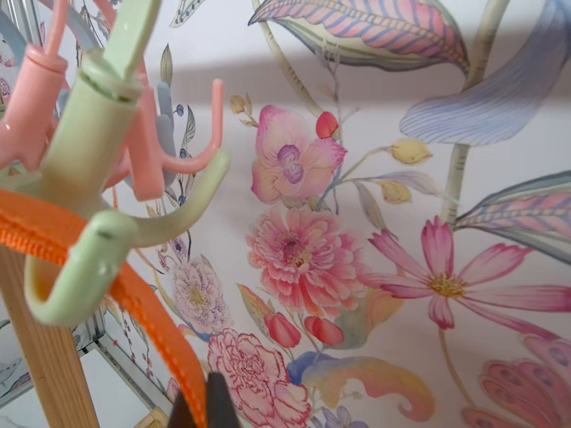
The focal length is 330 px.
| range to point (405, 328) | 29.1 centimeters |
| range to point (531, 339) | 24.9 centimeters |
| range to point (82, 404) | 32.7 centimeters |
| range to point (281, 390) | 39.6 centimeters |
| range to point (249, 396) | 43.3 centimeters |
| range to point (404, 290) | 28.1 centimeters |
